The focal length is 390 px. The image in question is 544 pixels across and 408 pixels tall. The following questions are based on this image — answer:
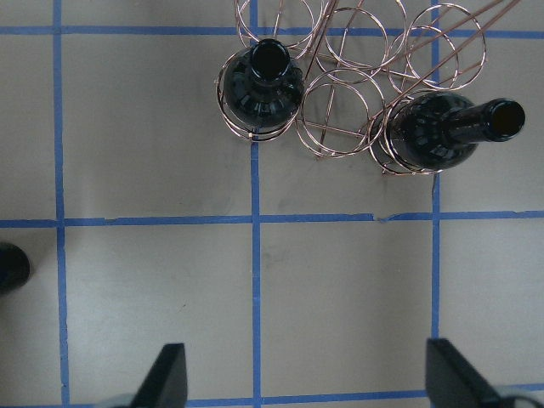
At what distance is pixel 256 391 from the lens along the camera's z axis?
512 mm

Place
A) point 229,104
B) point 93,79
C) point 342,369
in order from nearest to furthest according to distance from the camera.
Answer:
point 229,104, point 93,79, point 342,369

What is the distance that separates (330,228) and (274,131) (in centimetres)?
17.0

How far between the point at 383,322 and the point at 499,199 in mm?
226

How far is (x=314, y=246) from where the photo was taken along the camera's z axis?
1.675 feet

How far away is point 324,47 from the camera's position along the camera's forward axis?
0.504m

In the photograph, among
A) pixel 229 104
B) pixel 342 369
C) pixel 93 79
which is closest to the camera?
pixel 229 104

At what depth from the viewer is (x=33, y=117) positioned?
19.04 inches

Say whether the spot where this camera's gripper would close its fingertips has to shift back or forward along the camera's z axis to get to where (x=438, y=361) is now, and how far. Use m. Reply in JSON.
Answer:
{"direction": "back", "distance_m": 0.026}

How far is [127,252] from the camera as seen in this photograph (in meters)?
0.497

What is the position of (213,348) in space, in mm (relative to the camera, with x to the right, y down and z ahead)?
(-82, 191, 507)

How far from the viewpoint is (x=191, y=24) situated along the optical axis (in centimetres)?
49.1

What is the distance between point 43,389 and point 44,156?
0.295m

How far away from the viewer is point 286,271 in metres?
0.510

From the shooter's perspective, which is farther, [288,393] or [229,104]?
[288,393]

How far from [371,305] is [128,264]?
0.317 m

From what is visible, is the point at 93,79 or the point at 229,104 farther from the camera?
the point at 93,79

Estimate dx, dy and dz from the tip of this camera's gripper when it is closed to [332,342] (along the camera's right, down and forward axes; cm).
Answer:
(6.2, 12.6, 35.7)

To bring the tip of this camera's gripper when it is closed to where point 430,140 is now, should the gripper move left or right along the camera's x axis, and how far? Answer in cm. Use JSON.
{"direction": "right", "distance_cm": 12.3}

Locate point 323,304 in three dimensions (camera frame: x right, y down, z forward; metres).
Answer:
(0.060, 0.135, 0.514)

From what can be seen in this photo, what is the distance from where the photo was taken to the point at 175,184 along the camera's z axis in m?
0.497

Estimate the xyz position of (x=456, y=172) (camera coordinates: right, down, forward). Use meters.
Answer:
(0.236, -0.039, 0.519)

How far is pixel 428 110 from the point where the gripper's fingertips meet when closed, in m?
0.264

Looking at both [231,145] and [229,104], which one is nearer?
[229,104]

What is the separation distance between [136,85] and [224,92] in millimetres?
196

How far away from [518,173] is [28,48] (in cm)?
64.9

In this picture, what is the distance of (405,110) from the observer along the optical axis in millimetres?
372
